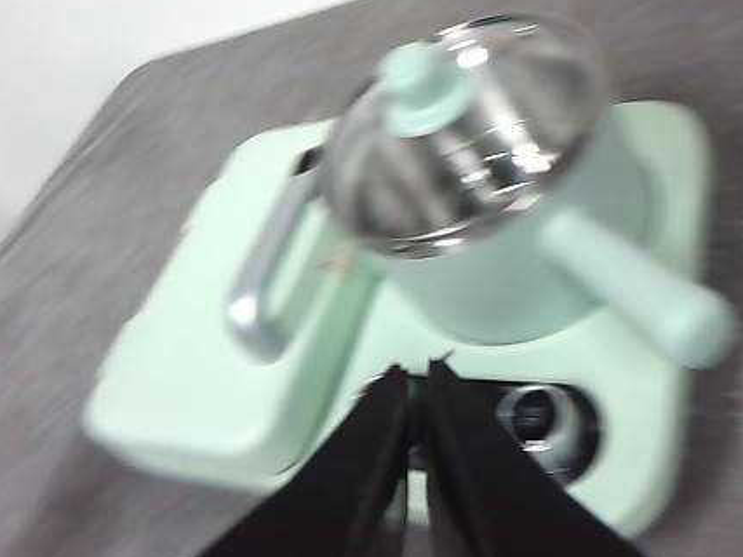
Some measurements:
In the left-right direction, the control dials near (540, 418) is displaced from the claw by 0.05 metres to the right.
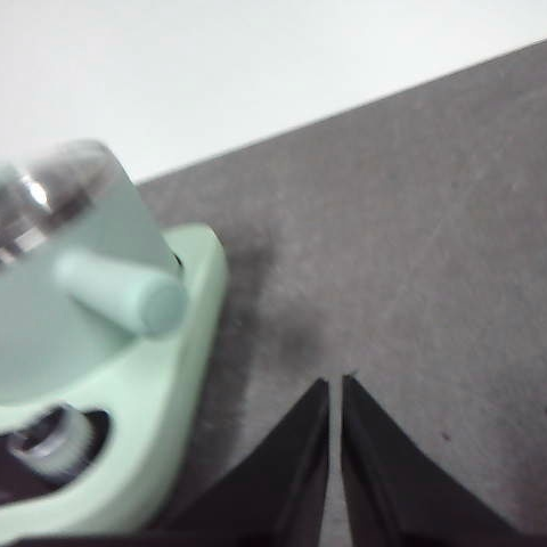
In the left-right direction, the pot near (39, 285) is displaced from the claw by 0.16 metres to the left.
